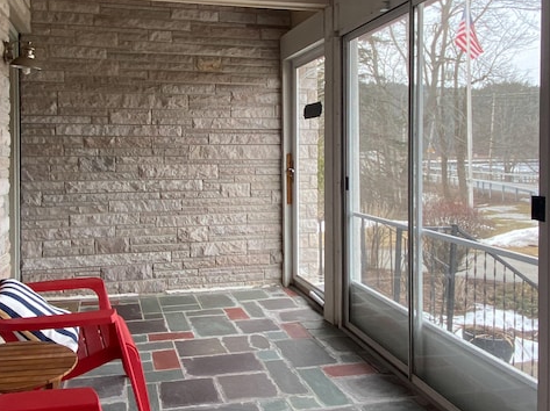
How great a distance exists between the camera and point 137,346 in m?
3.92

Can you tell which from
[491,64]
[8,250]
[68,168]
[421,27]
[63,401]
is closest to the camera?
[63,401]

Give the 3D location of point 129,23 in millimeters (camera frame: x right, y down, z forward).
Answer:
(-1191, -1494, 5161)

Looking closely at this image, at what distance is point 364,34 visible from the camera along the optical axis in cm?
371

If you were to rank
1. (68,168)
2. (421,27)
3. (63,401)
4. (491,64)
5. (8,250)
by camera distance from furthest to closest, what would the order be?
(68,168)
(8,250)
(421,27)
(491,64)
(63,401)

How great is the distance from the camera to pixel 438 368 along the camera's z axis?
2969mm

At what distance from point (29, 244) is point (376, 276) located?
9.52 ft

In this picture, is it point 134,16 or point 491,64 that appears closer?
point 491,64

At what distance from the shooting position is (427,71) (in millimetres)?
2971

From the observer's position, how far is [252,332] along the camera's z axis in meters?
4.19

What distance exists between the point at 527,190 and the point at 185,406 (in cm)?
182

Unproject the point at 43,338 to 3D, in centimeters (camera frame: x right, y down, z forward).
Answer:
(-97, 56, 270)

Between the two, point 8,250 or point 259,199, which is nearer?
point 8,250

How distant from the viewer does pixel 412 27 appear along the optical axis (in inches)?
120

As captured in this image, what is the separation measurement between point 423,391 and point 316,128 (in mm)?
2846

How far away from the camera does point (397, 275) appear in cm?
347

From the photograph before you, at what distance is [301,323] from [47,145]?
8.19 feet

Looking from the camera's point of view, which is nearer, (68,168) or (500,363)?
(500,363)

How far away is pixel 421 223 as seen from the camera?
3.08m

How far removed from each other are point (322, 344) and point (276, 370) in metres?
0.57

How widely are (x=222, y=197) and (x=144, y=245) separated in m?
0.77

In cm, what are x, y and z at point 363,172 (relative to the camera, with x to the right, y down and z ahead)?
(55, -21, 387)

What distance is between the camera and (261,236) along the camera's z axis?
18.4 feet
